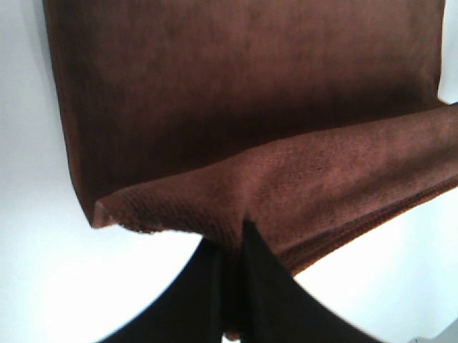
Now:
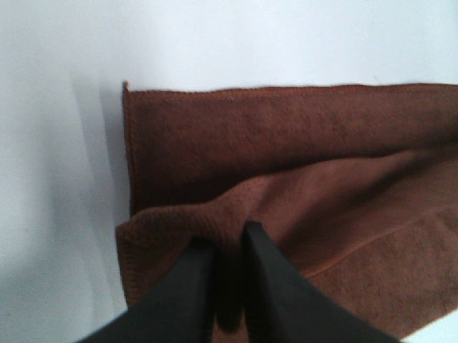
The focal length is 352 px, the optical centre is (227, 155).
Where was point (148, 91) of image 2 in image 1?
out of view
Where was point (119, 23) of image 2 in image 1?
out of view
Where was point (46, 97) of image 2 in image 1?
out of view
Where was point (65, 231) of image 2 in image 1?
out of view
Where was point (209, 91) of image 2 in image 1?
out of view
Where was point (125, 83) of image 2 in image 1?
out of view
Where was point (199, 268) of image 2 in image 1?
on the gripper
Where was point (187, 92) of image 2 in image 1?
out of view
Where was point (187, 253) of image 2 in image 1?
on the gripper
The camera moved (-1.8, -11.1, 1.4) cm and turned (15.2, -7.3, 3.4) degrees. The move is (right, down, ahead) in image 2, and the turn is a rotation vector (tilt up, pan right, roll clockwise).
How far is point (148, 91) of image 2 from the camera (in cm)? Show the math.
Same point in image 1: out of view, so can't triangulate
Depth by eye ≈ 16.6 cm
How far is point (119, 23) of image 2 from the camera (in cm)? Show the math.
Same point in image 1: out of view, so can't triangulate
Depth by eye ≈ 16.5 cm
